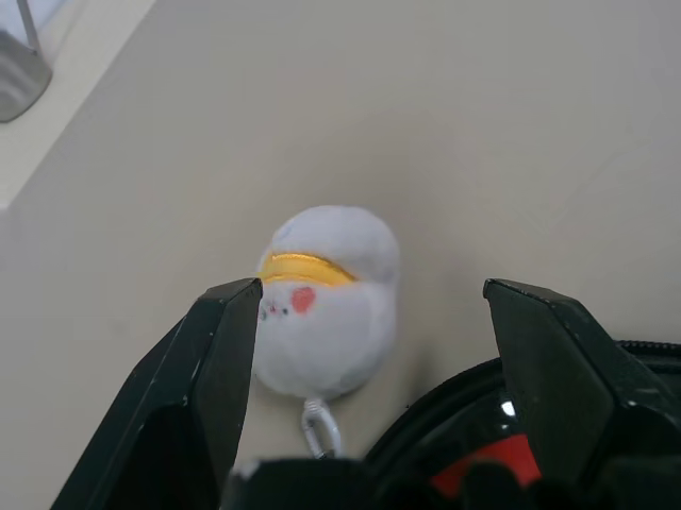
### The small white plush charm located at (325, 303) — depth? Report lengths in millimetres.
136 millimetres

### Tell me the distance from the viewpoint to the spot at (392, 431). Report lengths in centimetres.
12.9 centimetres

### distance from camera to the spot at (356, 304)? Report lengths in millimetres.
138 millimetres

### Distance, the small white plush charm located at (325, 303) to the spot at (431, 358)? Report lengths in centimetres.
3.9 centimetres

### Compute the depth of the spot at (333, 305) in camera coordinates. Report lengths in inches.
5.4 inches

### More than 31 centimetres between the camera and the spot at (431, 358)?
no

